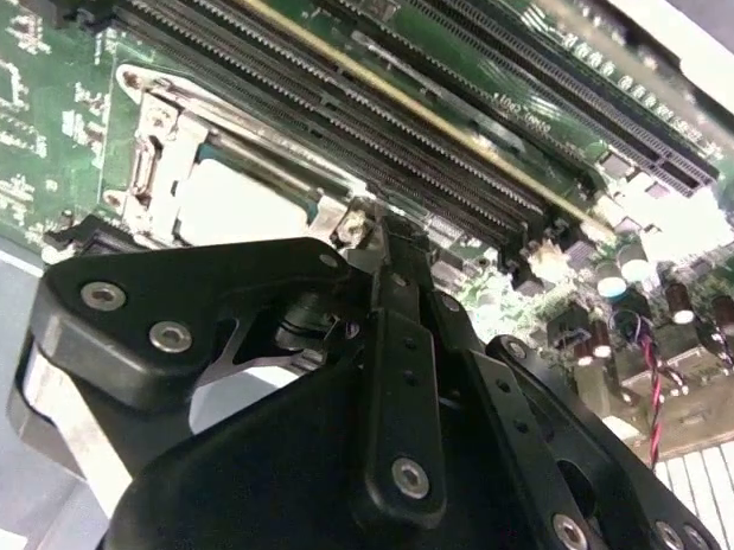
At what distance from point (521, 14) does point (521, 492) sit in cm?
10.0

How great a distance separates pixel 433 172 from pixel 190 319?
90mm

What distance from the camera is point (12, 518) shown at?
6.45 inches

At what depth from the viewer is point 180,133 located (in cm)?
14.2

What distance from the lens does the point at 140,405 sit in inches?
2.66

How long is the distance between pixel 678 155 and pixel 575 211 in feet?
0.087

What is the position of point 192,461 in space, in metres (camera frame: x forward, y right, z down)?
(0.058, -0.022, 0.023)

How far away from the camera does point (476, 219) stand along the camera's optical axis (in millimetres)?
148

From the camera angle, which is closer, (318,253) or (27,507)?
(318,253)

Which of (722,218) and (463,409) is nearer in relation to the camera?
(463,409)

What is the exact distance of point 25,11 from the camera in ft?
0.433

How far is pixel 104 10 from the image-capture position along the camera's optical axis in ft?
0.387

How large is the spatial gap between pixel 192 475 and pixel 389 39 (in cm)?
10.6

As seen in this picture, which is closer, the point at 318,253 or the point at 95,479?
the point at 95,479

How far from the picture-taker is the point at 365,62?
120mm

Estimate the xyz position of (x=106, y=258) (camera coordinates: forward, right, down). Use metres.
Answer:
(0.076, -0.043, -0.003)

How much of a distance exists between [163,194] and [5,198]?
8.6 centimetres

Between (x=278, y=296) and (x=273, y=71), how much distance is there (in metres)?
0.067

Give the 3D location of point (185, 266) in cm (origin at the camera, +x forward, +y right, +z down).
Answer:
(8.4, -3.3, -0.2)

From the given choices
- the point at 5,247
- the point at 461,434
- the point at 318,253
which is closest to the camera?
the point at 461,434

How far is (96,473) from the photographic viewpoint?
0.215 feet

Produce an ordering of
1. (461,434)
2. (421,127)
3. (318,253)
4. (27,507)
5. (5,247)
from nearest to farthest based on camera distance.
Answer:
(461,434) → (318,253) → (421,127) → (27,507) → (5,247)

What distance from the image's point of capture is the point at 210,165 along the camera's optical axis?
14.8 centimetres
